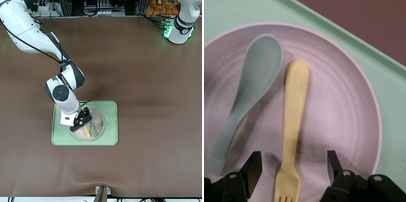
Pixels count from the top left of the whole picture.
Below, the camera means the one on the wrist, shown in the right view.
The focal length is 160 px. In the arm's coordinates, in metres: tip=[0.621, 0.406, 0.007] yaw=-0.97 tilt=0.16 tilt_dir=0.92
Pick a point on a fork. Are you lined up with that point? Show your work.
Fork: at (293, 126)
Going straight down, the gripper lands at: (294, 161)
Error right in the picture ~ -0.001 m
Error up in the picture ~ 0.034 m
Picture right, in the arm's axes = (cos(yaw), sin(yaw)) = (cos(-0.97), sin(-0.97)) = (0.565, -0.825)
Picture up, in the arm's axes = (-sin(yaw), cos(yaw)) = (0.825, 0.565)
Move = error right * picture right + error up * picture up = -0.001 * (0.565, -0.825) + 0.034 * (0.825, 0.565) = (0.027, 0.020) m
Goal = tip + move = (0.621, 0.406) + (0.027, 0.020) = (0.648, 0.426) m
Distance to move = sqrt(0.027**2 + 0.020**2) = 0.034 m
Lined up (within 0.02 m)? 0.034 >= 0.02, so no
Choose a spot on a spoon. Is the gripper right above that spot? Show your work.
Spoon: at (248, 97)
Going straight down, the gripper lands at: (294, 161)
Error right in the picture ~ -0.042 m
Error up in the picture ~ 0.064 m
Picture right, in the arm's axes = (cos(yaw), sin(yaw)) = (cos(-0.97), sin(-0.97)) = (0.565, -0.825)
Picture up, in the arm's axes = (-sin(yaw), cos(yaw)) = (0.825, 0.565)
Move = error right * picture right + error up * picture up = -0.042 * (0.565, -0.825) + 0.064 * (0.825, 0.565) = (0.029, 0.071) m
Goal = tip + move = (0.621, 0.406) + (0.029, 0.071) = (0.650, 0.477) m
Distance to move = sqrt(0.029**2 + 0.071**2) = 0.077 m
Lined up (within 0.02 m)? 0.077 >= 0.02, so no
